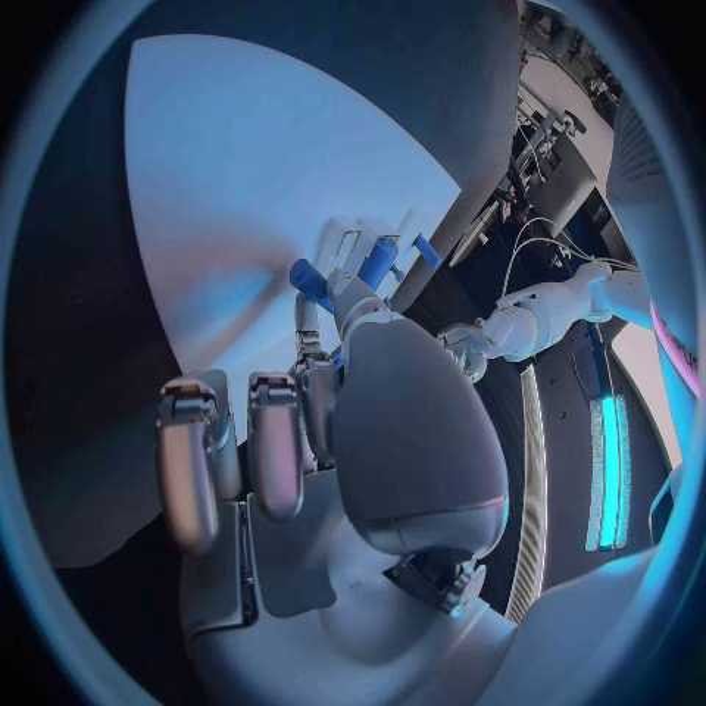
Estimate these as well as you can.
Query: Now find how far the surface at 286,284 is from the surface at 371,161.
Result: 88 mm
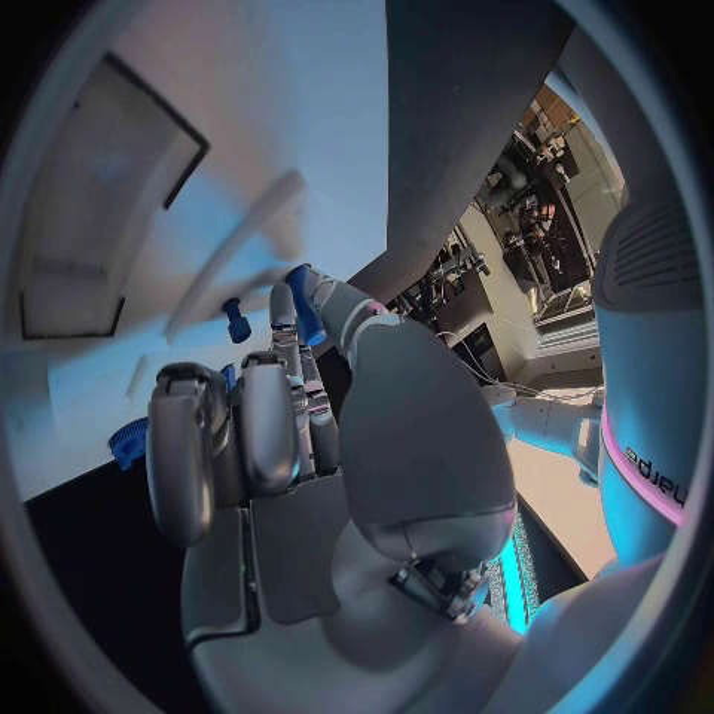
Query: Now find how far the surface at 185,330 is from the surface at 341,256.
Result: 127 mm
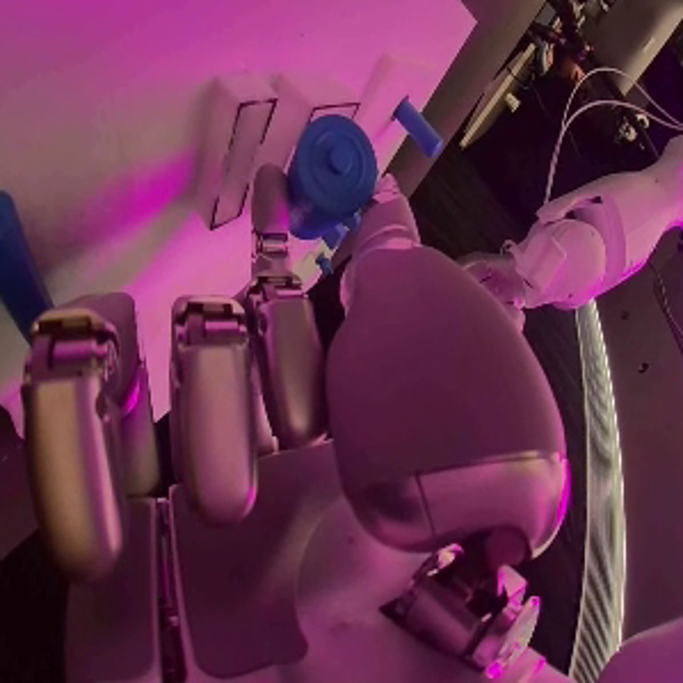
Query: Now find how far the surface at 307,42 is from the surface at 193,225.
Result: 83 mm
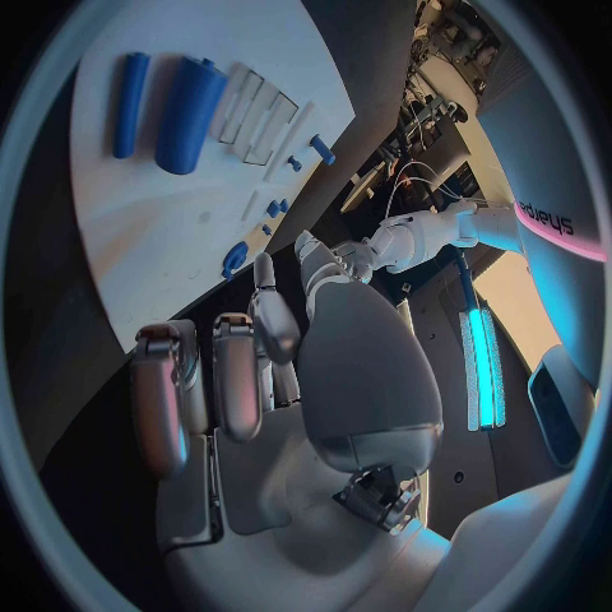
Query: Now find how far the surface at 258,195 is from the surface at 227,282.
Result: 248 mm
